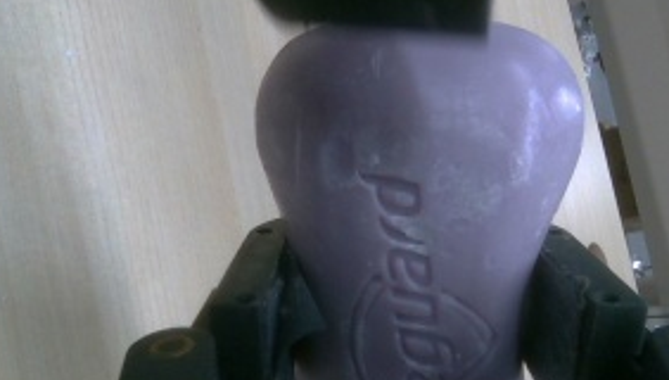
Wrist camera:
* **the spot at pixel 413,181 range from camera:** 63 mm
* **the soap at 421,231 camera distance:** 65 mm
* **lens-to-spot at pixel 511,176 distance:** 63 mm
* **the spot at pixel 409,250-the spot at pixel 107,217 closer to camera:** the spot at pixel 409,250
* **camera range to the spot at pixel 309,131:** 64 mm
